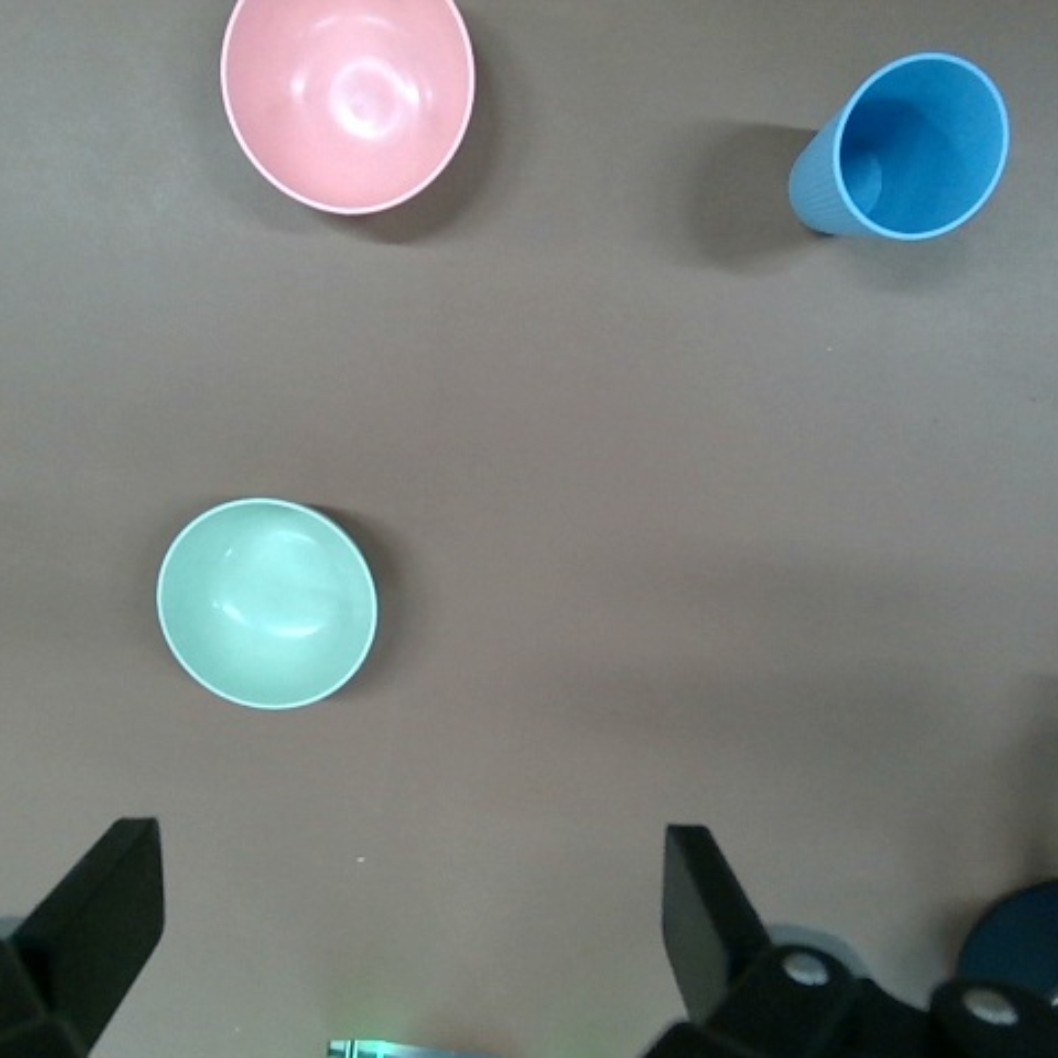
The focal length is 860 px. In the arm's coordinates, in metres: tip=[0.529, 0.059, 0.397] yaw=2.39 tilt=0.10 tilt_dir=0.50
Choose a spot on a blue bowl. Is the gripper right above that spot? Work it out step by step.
Blue bowl: at (267, 600)
Where the gripper would land: (473, 497)
Gap right in the picture ≈ -0.137 m
Gap up in the picture ≈ -0.069 m
Picture right, in the arm's axes = (cos(yaw), sin(yaw)) = (cos(2.39), sin(2.39)) = (-0.731, 0.683)
Picture up, in the arm's axes = (-sin(yaw), cos(yaw)) = (-0.683, -0.731)
Move = gap right · picture right + gap up · picture up = -0.137 · (-0.731, 0.683) + (-0.069) · (-0.683, -0.731) = (0.147, -0.043) m
Target = tip + move = (0.529, 0.059) + (0.147, -0.043) = (0.676, 0.016) m
Distance to move = √(0.147² + (-0.043)²) = 0.153 m
Lined up (within 0.02 m)? 0.153 ≥ 0.02, so no
